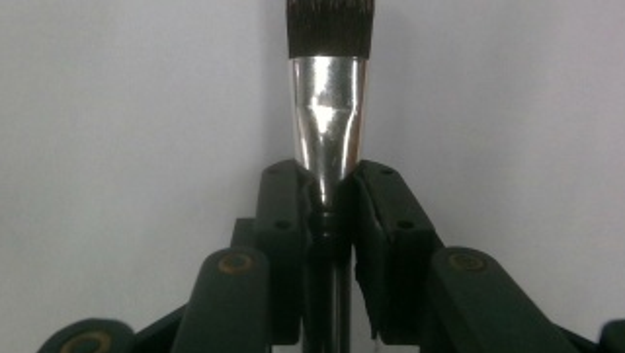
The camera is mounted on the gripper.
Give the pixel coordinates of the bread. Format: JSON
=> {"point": null}
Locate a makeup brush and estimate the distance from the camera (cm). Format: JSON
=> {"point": [327, 32], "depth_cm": 8}
